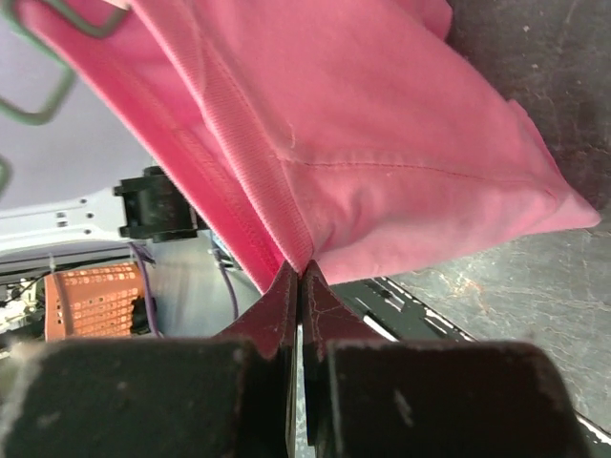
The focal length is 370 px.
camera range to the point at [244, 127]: 13.4 cm
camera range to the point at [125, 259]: 78.3 cm
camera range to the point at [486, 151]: 19.1 cm
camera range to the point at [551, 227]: 21.0 cm
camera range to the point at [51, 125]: 61.0 cm
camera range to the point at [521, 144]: 19.5 cm
